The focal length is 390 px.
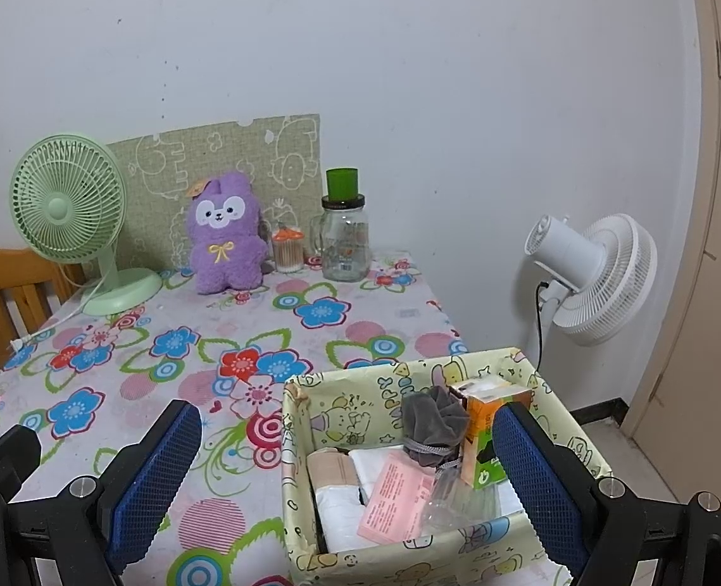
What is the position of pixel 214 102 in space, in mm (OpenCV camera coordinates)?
(-268, -357, 628)

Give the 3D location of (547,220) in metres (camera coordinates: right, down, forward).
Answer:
(0.360, -0.140, 0.684)

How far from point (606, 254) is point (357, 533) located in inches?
27.47

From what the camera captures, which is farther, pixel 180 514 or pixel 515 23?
pixel 515 23

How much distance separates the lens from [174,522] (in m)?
0.258

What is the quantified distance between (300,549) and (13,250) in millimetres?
933

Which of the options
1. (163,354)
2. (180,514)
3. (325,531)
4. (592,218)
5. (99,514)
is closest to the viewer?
(99,514)

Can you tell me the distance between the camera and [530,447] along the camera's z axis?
0.087 meters

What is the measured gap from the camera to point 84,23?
1.609 ft

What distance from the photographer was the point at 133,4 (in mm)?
501

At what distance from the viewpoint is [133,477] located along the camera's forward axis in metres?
0.071

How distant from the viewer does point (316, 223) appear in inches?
29.97

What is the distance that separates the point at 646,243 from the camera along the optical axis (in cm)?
58.8

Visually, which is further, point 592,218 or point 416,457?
point 592,218

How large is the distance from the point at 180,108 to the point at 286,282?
39.4 centimetres

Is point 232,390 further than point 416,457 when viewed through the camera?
Yes

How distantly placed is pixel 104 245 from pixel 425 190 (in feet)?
1.981

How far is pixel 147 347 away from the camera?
19.38 inches

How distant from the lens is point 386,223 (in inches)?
30.70

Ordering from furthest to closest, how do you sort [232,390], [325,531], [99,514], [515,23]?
1. [515,23]
2. [232,390]
3. [325,531]
4. [99,514]

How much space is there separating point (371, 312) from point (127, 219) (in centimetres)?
54.2

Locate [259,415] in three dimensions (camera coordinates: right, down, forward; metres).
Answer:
(-0.104, 0.127, 0.382)

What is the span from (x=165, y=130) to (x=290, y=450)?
66.6cm
